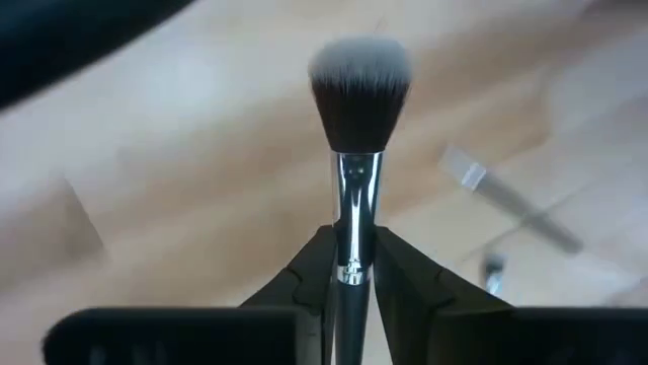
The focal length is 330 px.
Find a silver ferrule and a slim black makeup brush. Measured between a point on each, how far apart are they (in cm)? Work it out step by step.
Silver ferrule: pixel (356, 167), depth ≈ 9.4 cm
Slim black makeup brush: pixel (360, 102), depth ≈ 9.1 cm
Difference in the image plane ≈ 1.8 cm
Depth difference = 9.4 - 9.1 = 0.3 cm
Straight-line distance = sqrt(difference in the image plane^2 + depth difference^2) = sqrt(1.8^2 + 0.3^2) = 1.8 cm
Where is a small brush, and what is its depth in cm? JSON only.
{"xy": [458, 163], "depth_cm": 19.1}
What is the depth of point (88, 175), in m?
0.139
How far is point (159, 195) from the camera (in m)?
0.148
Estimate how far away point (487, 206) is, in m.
0.200
